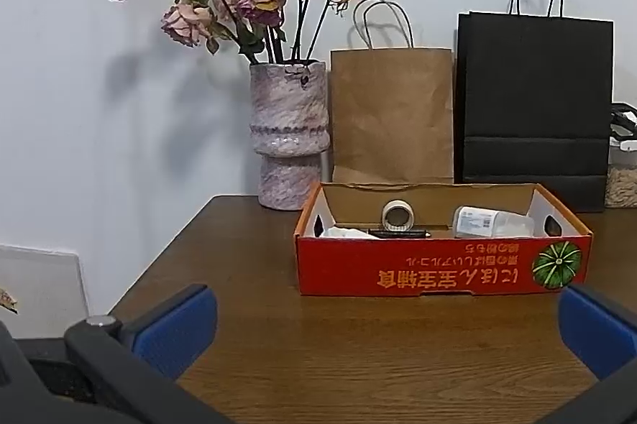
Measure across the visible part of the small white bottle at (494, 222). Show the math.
Actual span ≈ 10.2 cm
Edge pixels: (453, 222), (534, 222)
Span in pixels = 534 − 453 = 81 px
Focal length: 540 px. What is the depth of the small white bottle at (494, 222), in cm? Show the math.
Depth = focal length × actual span / span in pixels = 540 × 10.2 / 81 = 68.0 cm
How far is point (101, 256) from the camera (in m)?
1.001
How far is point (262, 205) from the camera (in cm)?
88.4
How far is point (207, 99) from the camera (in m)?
0.940
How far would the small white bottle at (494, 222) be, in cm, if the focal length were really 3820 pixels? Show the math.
Depth = focal length × actual span / span in pixels = 3820 × 10.2 / 81 = 481.0 cm
